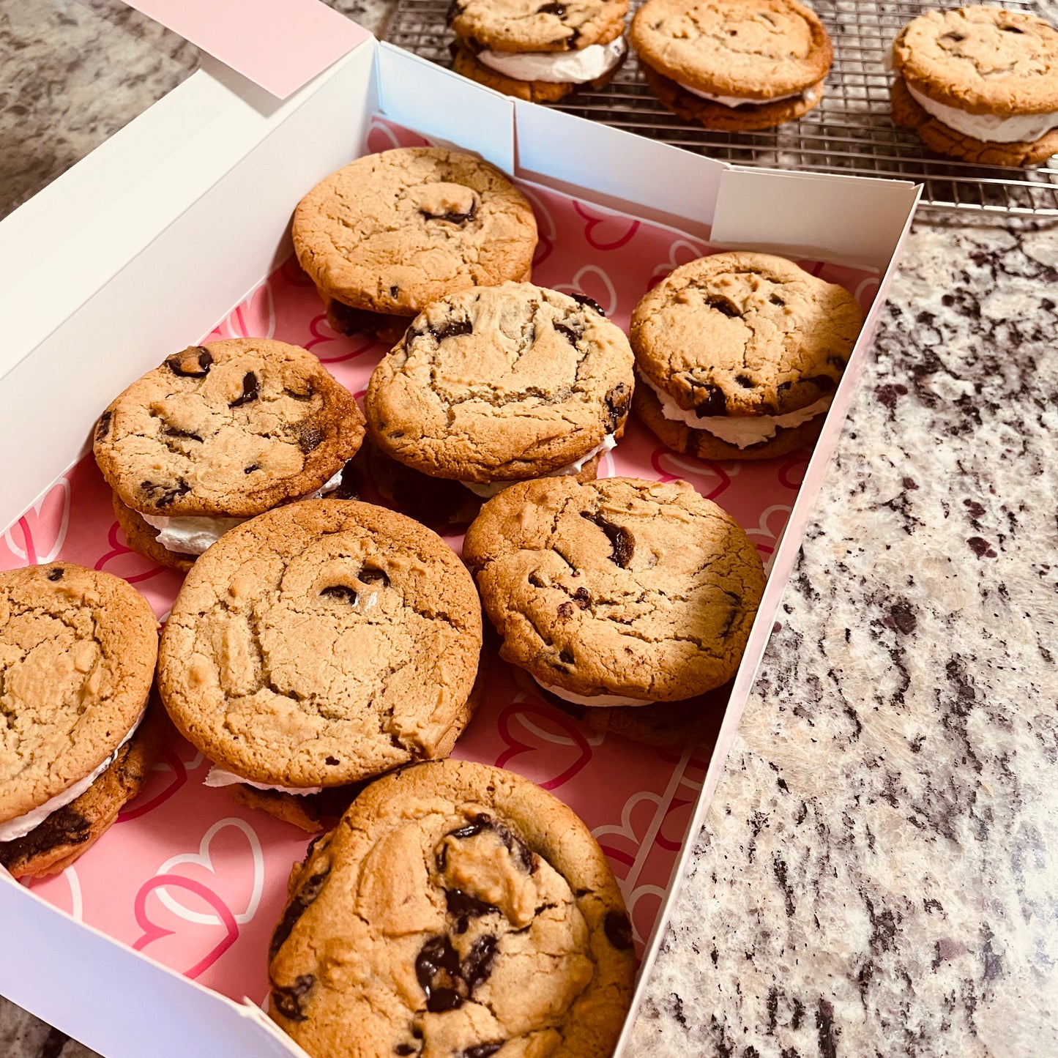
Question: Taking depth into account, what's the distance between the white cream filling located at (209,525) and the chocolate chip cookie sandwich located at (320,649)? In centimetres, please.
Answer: 6.1 centimeters.

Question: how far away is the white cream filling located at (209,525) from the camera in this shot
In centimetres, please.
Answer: 41.6 centimeters.

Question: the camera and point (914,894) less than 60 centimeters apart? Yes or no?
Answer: Yes.

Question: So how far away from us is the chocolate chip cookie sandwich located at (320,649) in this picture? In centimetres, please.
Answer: 38.0 centimeters.

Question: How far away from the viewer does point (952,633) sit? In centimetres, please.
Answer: 41.1 centimeters.

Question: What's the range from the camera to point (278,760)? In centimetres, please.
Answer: 36.4 centimeters.

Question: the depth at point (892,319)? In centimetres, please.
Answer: 49.1 centimeters.

